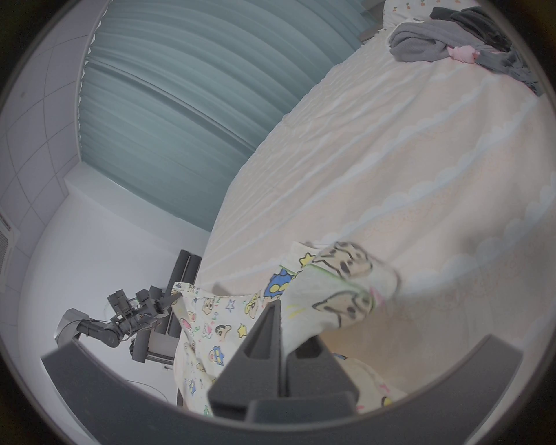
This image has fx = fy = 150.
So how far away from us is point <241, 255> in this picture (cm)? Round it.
37

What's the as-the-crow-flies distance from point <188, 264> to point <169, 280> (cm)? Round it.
36

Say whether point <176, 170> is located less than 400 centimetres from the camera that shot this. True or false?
true

